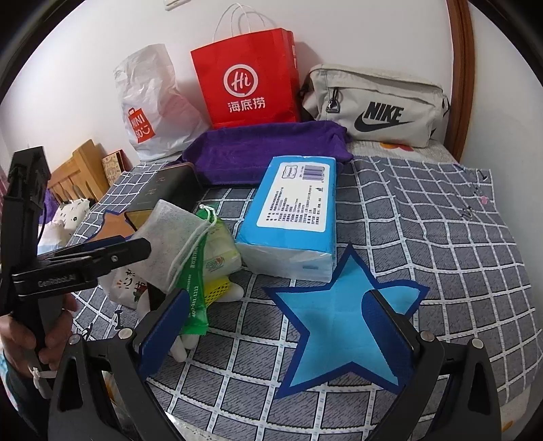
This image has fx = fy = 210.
Do you know how wide the blue tissue pack is? In centimeters, please. Just the number. -> 8.7
Which sits further from the lens, the purple towel at x=225, y=156 or the blue star? -> purple towel
Hey, which is nearer the camera, the green packet or the blue tissue pack? -> green packet
